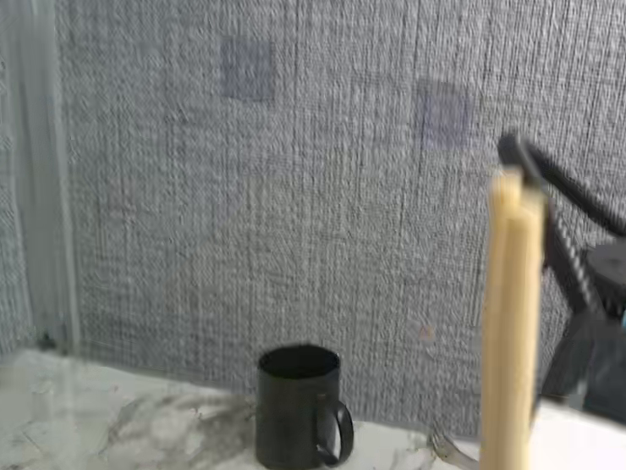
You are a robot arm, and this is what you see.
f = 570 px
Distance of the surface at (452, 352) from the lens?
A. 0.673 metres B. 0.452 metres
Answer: A. 0.673 metres
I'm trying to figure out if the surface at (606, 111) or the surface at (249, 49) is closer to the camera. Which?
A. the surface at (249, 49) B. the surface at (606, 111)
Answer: B. the surface at (606, 111)
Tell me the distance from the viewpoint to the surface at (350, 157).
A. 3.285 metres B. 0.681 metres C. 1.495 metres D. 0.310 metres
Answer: B. 0.681 metres
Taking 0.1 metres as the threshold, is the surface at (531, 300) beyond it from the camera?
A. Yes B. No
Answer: B. No
